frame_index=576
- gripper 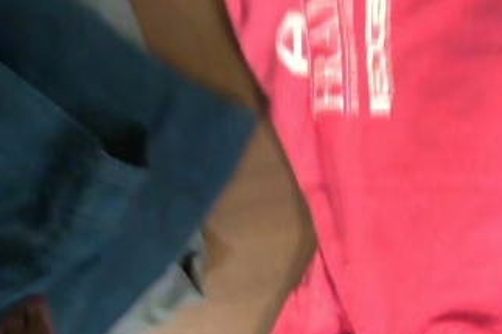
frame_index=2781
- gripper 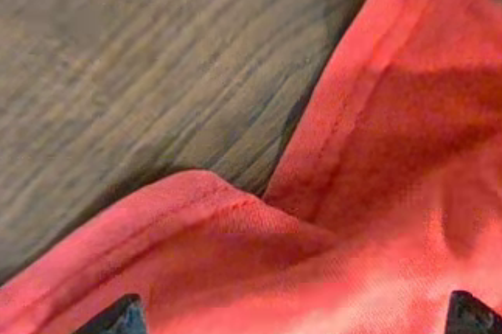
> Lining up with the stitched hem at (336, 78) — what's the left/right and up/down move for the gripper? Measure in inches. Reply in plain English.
0.4 inches right and 1.1 inches up should do it.
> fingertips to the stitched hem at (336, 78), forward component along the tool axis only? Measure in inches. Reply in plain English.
I'd say 2.3 inches.
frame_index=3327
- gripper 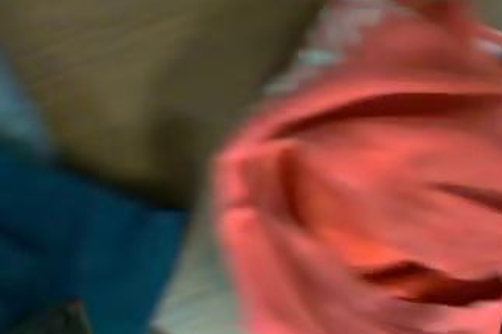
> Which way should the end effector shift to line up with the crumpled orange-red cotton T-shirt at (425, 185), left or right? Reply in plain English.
Confirmed: right.
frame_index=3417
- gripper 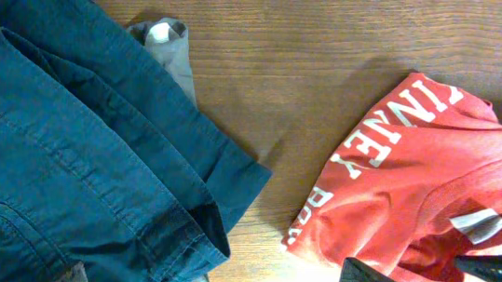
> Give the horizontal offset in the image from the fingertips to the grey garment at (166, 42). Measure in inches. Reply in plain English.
About 1.7 inches left, I think.
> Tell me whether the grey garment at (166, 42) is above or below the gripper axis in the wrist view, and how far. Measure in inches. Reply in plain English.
Go 2.2 inches up.
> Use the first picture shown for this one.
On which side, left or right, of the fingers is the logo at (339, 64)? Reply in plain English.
My answer: right.
